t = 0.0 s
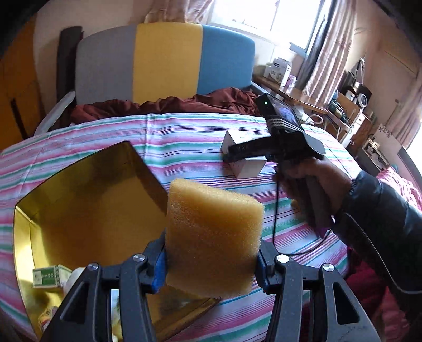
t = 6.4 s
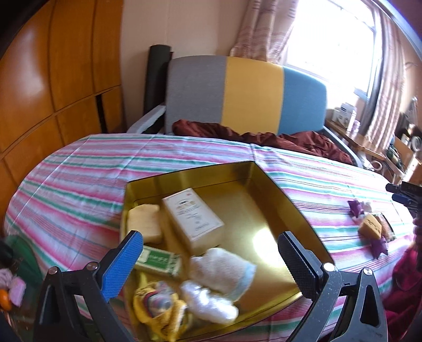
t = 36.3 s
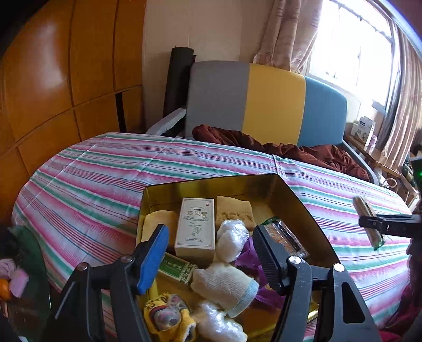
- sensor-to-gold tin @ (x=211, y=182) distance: 0.311 m
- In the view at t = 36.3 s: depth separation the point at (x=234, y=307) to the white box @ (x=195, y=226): 0.077 m
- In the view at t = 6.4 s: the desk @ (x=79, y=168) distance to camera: 0.396 m
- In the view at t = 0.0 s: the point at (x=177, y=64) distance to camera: 0.713 m
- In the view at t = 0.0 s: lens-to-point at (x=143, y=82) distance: 0.723 m
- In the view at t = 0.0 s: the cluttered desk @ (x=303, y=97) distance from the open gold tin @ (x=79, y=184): 1.494 m
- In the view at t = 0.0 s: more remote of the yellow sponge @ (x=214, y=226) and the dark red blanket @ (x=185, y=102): the dark red blanket
